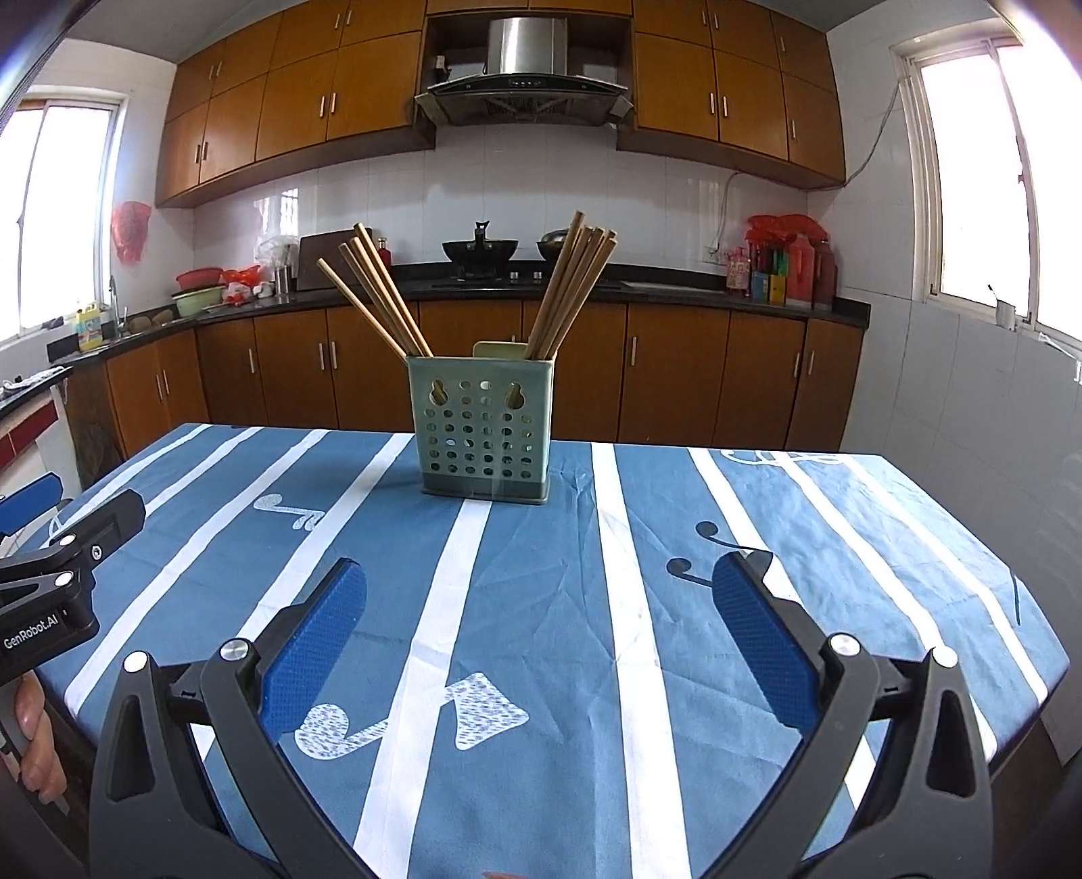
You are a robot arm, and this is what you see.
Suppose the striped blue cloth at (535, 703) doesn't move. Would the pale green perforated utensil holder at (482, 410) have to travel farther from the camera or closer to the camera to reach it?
closer
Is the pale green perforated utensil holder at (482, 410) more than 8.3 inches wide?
nope
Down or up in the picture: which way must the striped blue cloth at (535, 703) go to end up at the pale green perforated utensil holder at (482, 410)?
up
